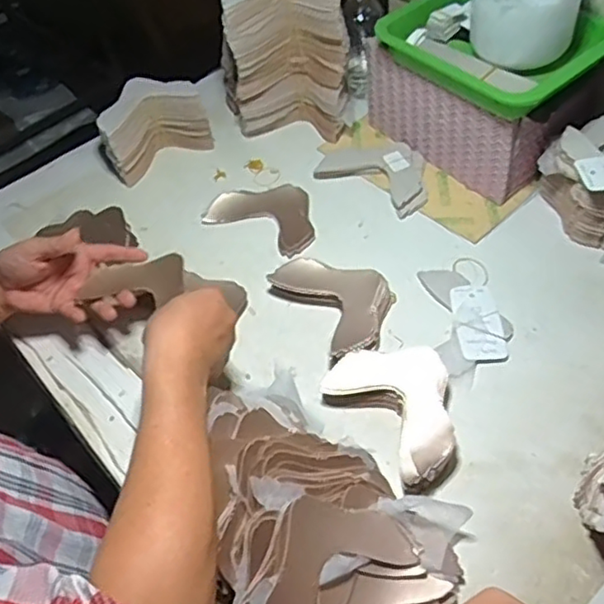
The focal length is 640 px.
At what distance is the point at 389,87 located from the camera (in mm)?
907

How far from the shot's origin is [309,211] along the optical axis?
90.2cm

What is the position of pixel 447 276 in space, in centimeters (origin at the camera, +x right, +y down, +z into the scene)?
(18.3, -3.2, 80.2)

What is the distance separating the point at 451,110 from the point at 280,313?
34.3 cm

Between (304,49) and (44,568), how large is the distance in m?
0.748

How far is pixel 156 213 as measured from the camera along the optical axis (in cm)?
93.4

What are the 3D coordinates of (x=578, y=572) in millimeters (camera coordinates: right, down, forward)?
(253, 247, 583)

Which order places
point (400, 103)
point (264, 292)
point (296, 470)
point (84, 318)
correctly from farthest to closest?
point (400, 103) > point (264, 292) > point (84, 318) > point (296, 470)

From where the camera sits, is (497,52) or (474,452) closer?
(474,452)

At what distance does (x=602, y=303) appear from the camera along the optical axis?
0.774 meters

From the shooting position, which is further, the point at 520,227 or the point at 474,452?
the point at 520,227

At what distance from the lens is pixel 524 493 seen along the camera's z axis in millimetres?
633

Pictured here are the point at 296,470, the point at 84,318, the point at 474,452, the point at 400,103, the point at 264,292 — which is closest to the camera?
the point at 296,470

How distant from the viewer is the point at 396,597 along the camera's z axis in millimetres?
561

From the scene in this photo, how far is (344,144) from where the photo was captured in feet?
3.288

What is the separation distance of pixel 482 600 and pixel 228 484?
0.268m

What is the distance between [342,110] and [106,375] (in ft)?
1.665

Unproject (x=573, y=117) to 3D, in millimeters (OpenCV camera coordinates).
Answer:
(369, -251, 861)

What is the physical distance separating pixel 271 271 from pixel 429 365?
0.234 metres

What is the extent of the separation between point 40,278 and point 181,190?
0.300m

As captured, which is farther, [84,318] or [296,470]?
[84,318]

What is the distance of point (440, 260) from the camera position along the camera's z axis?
0.824m

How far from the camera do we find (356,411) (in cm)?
70.1
